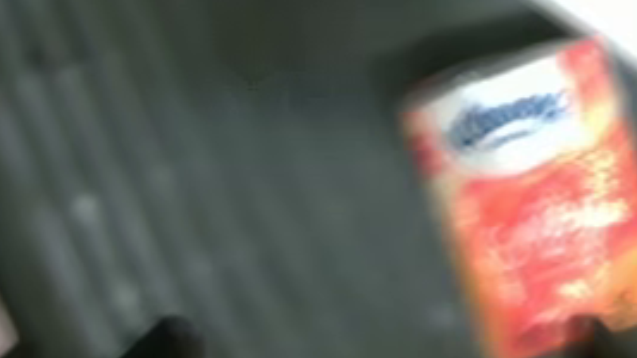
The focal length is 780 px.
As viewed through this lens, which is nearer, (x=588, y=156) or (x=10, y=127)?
(x=588, y=156)

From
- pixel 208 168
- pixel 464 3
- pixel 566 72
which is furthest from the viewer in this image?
pixel 208 168

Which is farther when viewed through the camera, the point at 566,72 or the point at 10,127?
the point at 10,127

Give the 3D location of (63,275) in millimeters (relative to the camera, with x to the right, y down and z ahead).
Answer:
(-78, 29, 250)

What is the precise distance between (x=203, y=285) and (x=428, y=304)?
6.8 cm

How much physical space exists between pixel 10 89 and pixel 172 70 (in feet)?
0.166

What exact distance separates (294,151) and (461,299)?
0.066 metres

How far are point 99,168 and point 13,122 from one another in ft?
0.096

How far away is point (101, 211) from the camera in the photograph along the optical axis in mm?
242

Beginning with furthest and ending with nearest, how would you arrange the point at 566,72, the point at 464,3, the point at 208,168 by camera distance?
the point at 208,168
the point at 464,3
the point at 566,72

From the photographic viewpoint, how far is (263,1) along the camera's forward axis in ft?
0.718

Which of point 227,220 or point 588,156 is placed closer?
point 588,156

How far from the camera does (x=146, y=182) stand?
238mm

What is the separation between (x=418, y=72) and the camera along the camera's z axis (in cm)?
21.8

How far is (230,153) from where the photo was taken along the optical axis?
232 mm

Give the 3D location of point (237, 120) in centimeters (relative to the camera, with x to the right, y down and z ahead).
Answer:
(-2.3, -1.8, 22.9)

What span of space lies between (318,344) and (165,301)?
0.159 ft

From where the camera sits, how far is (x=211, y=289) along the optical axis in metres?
0.243

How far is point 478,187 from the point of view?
0.197 meters

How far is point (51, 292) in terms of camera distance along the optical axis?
0.823 ft

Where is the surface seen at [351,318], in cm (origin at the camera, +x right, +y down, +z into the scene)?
(1.0, 4.1, 23.9)

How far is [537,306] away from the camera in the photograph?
202 millimetres

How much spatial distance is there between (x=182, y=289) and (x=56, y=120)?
64 millimetres
